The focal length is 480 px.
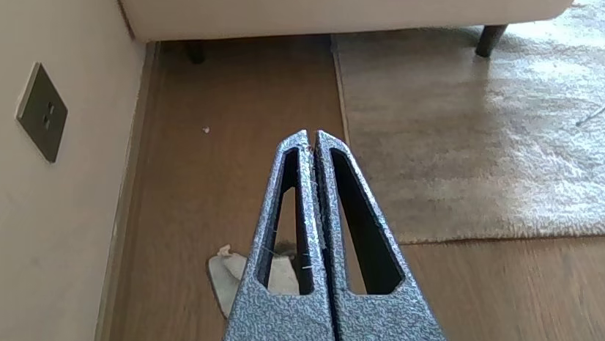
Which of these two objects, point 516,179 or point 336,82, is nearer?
point 516,179

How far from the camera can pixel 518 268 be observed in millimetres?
828

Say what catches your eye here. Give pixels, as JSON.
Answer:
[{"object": "cloth", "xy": [234, 273]}]

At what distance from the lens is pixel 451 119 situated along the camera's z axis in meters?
0.997

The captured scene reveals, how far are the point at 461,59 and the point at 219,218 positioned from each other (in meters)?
0.651

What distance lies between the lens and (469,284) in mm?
811

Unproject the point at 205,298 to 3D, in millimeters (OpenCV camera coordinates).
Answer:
(-162, 215, 784)

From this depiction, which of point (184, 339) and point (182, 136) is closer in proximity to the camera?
point (184, 339)

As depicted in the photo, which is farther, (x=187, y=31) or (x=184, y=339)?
(x=187, y=31)

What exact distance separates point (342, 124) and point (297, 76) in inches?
6.49

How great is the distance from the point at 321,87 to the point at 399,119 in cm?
18.2

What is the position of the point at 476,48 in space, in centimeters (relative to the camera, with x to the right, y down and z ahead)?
(39.5, -27.8, 111.5)

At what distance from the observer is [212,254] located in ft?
2.714

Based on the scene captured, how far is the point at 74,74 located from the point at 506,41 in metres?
0.941

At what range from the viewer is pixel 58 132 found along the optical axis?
0.569m

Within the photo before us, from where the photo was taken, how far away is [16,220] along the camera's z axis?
0.472 meters

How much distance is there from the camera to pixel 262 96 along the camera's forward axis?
40.71 inches

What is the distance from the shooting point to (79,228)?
2.050ft
